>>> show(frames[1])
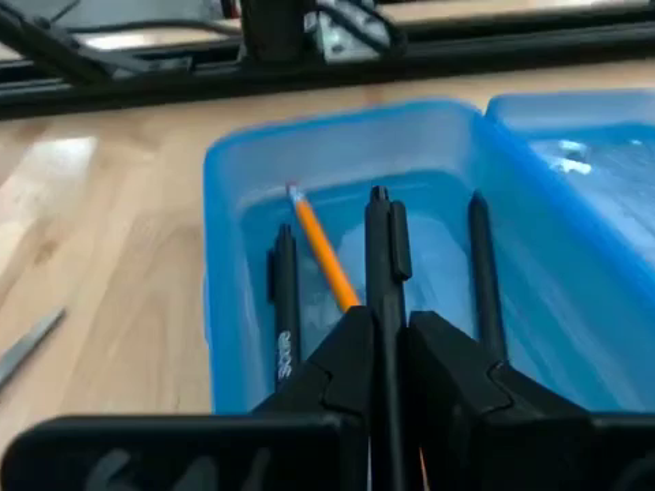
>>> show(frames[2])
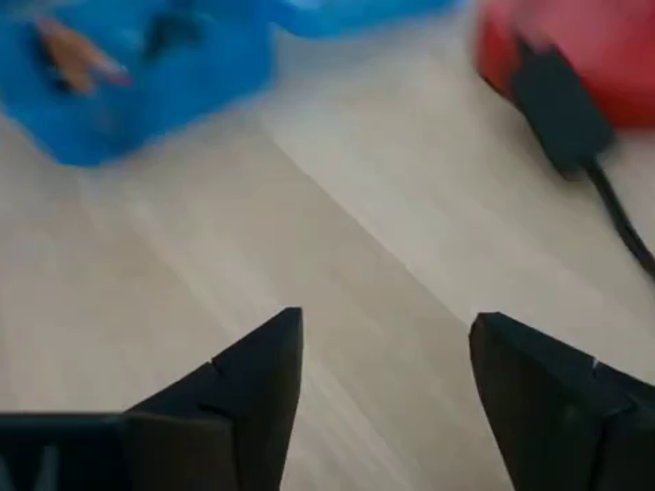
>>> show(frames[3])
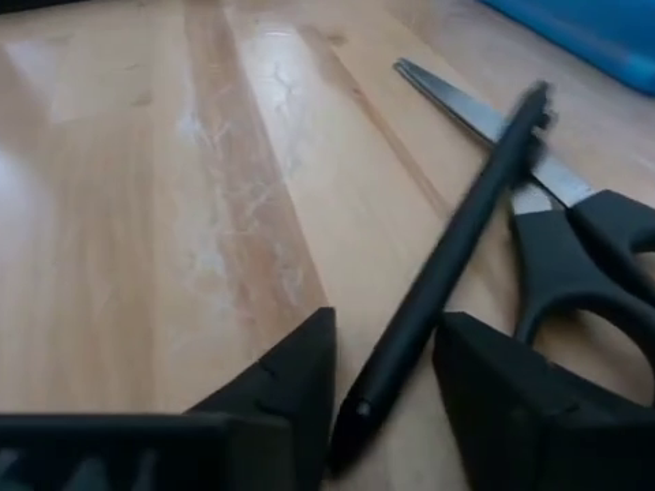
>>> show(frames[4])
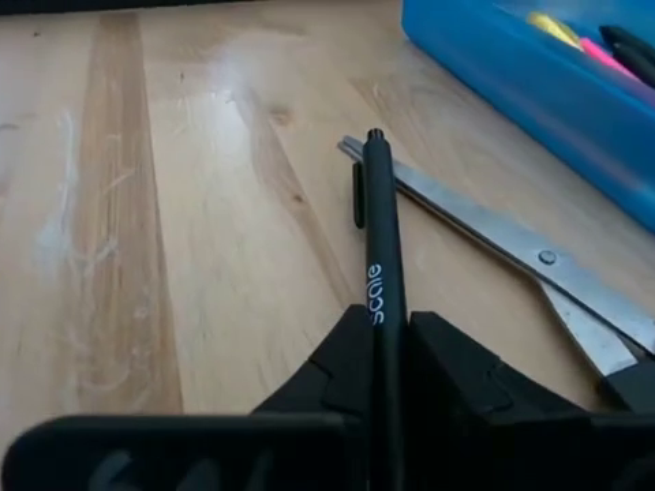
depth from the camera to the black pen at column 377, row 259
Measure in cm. 10.7 centimetres
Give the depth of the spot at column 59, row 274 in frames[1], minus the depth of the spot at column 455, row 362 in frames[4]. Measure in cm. 14.0 centimetres
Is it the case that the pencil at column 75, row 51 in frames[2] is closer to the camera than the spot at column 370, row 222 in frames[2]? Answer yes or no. no
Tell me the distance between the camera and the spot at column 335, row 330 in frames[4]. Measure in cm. 9.0 centimetres
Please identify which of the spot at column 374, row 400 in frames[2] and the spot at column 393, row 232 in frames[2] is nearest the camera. the spot at column 374, row 400 in frames[2]
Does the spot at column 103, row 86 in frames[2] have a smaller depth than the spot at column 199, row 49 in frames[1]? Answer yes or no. yes
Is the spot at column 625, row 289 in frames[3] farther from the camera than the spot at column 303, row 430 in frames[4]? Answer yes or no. yes
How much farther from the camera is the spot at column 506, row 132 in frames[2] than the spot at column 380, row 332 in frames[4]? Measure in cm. 11.5 centimetres
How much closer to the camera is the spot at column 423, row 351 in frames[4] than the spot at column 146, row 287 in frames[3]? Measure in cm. 4.2 centimetres
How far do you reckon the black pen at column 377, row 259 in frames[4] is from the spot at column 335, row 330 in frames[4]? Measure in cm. 2.4 centimetres
